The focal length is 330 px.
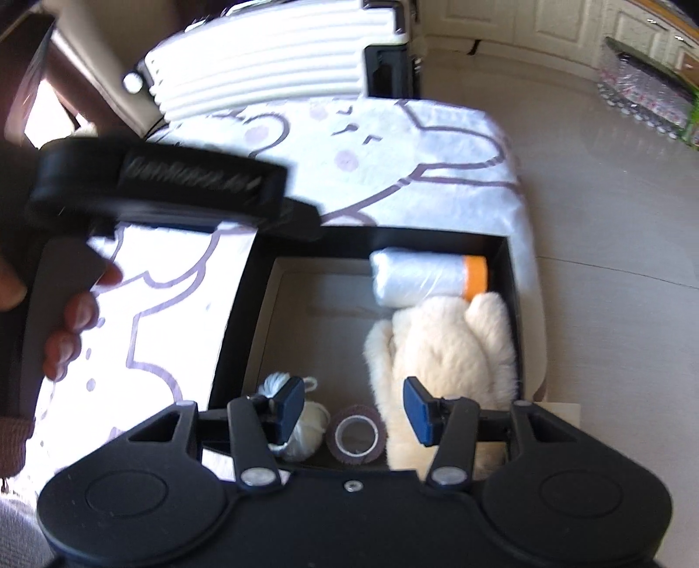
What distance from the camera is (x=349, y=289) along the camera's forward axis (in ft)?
0.953

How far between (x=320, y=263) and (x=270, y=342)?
0.083 meters

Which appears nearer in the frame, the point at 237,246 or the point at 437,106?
the point at 237,246

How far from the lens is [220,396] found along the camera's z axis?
7.88 inches

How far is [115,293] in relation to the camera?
1.099 feet

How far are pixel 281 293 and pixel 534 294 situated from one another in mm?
245

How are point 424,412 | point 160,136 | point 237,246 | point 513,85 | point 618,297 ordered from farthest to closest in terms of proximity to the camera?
point 513,85 > point 160,136 > point 618,297 > point 237,246 > point 424,412

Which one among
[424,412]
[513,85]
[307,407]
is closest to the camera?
[424,412]

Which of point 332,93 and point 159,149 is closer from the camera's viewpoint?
point 159,149

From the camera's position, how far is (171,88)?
436mm

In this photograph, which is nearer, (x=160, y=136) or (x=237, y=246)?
(x=237, y=246)

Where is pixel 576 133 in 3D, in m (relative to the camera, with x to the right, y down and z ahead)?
(0.602, -0.465, 0.652)

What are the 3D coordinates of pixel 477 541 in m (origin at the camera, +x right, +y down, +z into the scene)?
(0.019, 0.038, 0.039)

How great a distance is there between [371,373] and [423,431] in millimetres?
136

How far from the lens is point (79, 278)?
0.097 m

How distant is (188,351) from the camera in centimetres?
28.4

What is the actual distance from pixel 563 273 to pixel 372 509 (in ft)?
1.808

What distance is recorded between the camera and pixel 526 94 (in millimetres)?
759

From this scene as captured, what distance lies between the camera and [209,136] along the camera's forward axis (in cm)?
46.4

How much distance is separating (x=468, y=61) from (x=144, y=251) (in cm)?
118.4

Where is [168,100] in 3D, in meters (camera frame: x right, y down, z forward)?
(-0.365, -0.394, 0.463)

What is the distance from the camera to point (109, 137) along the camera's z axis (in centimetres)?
5.7

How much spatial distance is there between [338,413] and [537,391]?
6.70 inches
